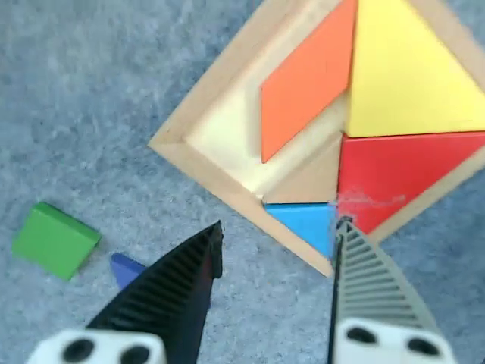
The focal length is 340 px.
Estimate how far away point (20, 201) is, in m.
0.178
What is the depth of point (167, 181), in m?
0.170
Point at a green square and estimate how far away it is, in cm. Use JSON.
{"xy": [55, 239], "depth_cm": 17.7}
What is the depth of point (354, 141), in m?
0.148
